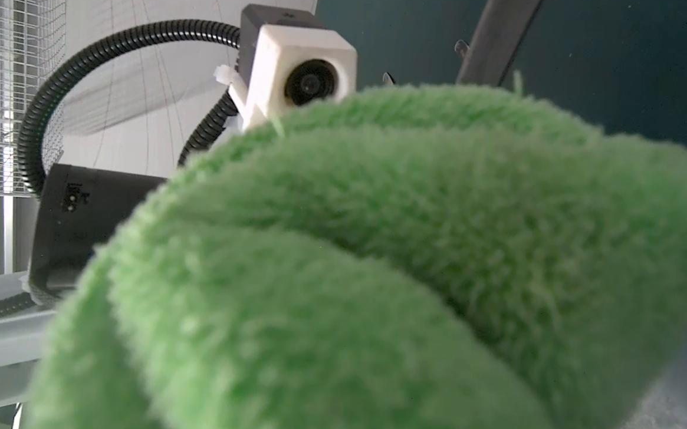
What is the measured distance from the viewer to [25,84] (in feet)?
2.009

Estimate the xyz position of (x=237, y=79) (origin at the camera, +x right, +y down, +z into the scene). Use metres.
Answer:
(-0.039, -0.048, 0.154)

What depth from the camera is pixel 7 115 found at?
62.1 centimetres

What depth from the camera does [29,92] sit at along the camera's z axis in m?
0.619

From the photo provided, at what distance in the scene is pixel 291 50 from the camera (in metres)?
0.126

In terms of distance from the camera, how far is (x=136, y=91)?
2.253 feet

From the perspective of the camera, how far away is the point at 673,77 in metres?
0.162

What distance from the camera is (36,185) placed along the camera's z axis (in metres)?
0.214

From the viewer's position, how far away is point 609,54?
0.190 metres

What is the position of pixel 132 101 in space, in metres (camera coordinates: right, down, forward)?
(-0.336, -0.175, 0.692)

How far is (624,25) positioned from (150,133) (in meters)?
0.717

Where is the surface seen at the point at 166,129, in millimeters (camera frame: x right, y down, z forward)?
(-298, -141, 728)

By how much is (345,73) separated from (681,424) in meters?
0.197

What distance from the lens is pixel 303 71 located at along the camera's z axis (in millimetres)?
131

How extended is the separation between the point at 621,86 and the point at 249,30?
0.182 metres

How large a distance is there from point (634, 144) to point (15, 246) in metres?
0.859

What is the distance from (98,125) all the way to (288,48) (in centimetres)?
68.6
